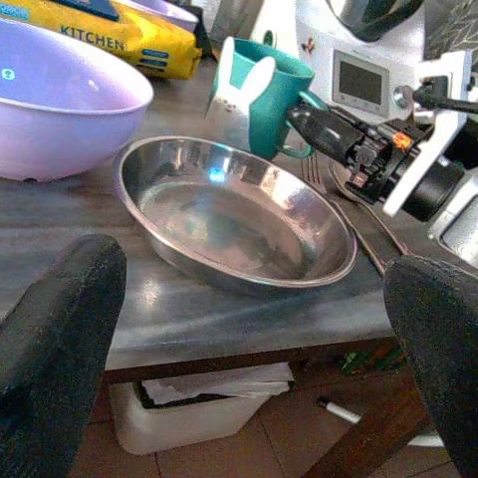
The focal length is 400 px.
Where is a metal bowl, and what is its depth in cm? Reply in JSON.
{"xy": [229, 218], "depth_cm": 29.8}
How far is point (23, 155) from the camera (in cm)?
20.8
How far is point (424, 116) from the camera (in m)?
0.25
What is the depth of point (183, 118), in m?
0.42
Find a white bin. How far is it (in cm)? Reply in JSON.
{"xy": [145, 430], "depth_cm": 75.9}
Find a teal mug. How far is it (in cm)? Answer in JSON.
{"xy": [291, 80], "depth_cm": 31.0}
